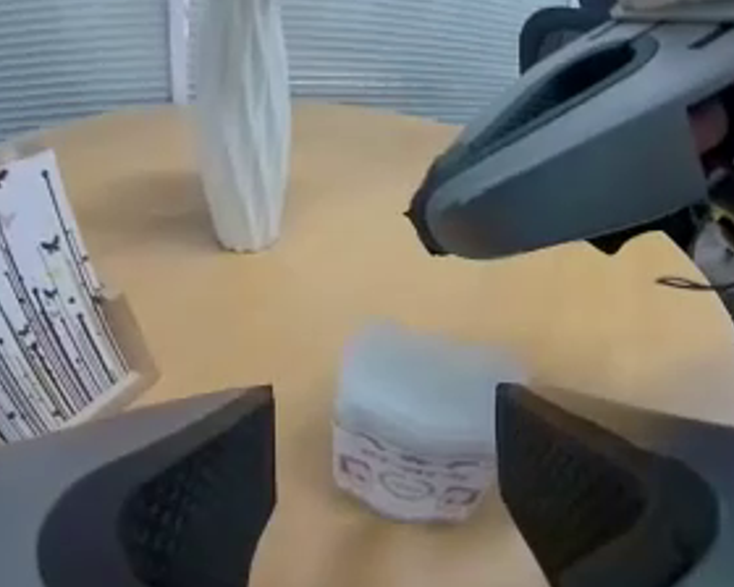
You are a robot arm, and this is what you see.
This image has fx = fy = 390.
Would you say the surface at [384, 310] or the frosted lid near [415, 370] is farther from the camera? surface at [384, 310]
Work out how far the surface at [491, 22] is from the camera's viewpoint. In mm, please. 861
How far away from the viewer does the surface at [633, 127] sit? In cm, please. 6.8
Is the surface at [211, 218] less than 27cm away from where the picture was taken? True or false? false
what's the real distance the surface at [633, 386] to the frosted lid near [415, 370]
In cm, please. 18.8
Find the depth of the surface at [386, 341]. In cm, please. 17.1
